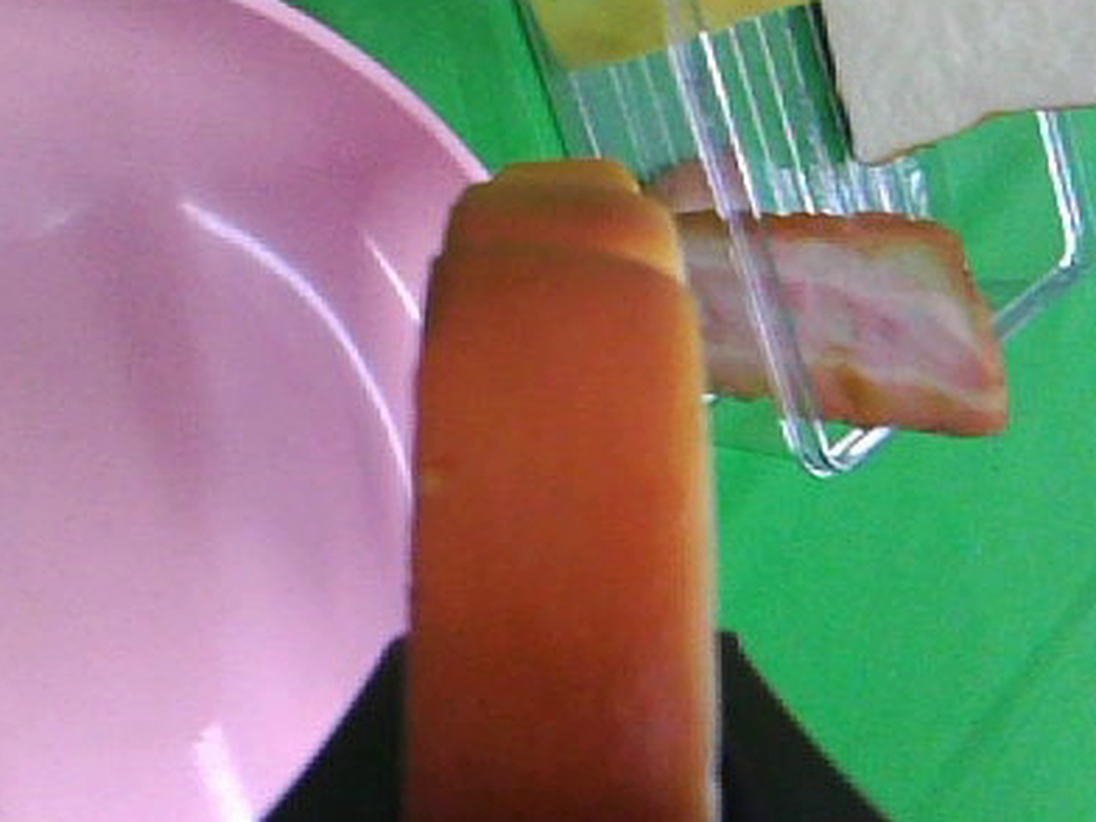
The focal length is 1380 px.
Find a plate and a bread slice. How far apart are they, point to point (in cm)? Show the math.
Plate: at (48, 233), depth ~ 21.3 cm
Bread slice: at (560, 806), depth ~ 7.8 cm
Gap in the image plane ~ 9.0 cm
Depth gap = 21.3 - 7.8 = 13.5 cm
Straight-line distance = sqrt(gap in the image plane**2 + depth gap**2) = sqrt(9.0**2 + 13.5**2) = 16.2 cm
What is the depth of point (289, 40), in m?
0.224
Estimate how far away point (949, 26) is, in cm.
34.1
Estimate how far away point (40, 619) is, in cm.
21.6
